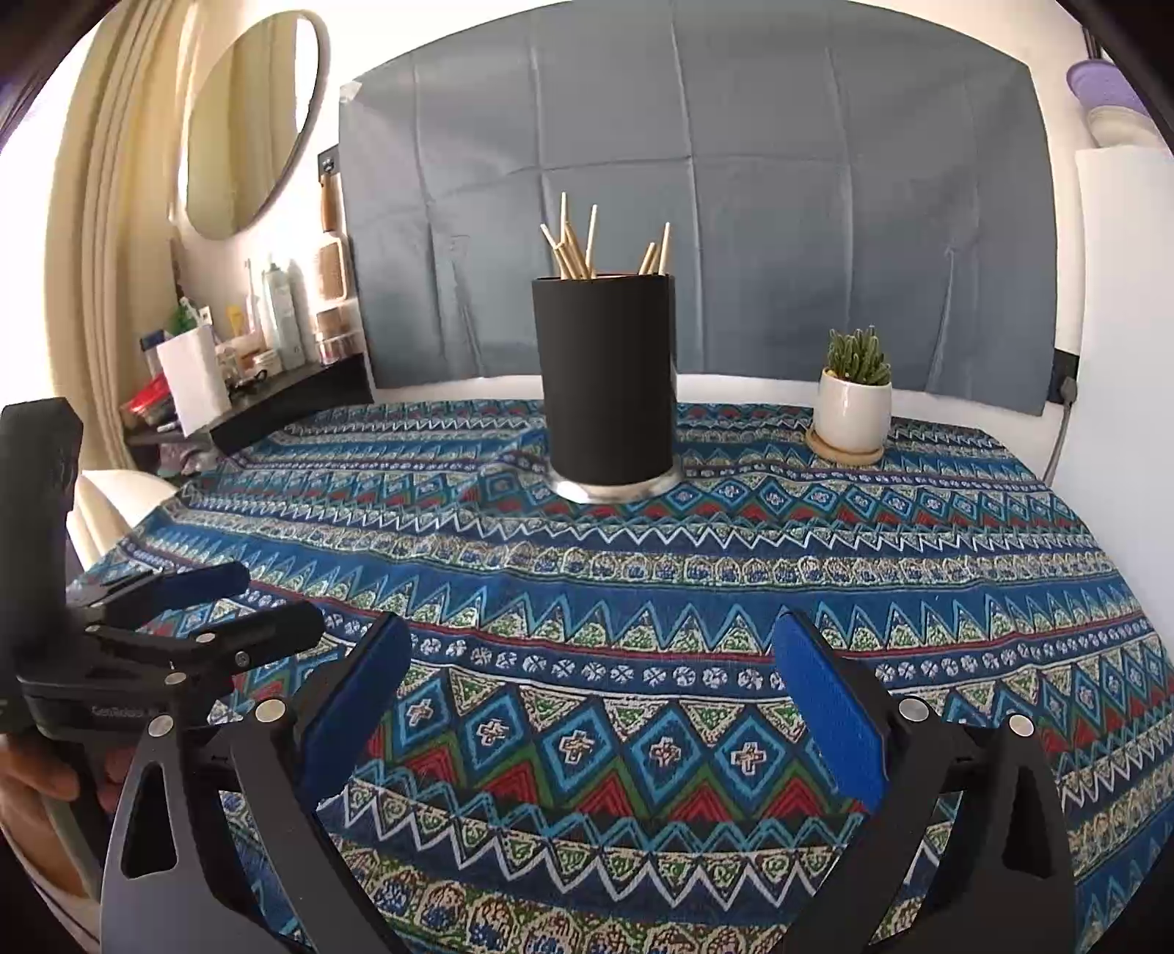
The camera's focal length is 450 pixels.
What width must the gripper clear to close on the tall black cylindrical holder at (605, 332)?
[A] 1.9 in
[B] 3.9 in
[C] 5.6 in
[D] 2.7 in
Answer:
B
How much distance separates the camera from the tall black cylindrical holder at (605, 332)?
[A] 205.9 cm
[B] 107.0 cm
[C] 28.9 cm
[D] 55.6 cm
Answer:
C
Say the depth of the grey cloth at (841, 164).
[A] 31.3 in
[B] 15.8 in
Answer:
B
